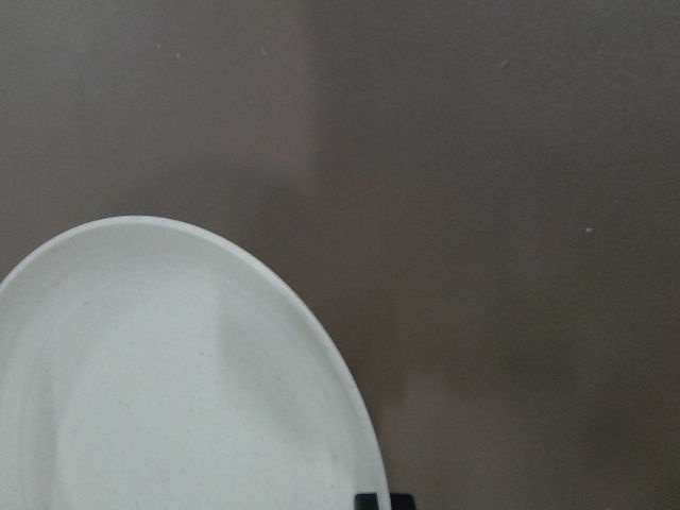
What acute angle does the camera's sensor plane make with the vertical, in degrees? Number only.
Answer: 67
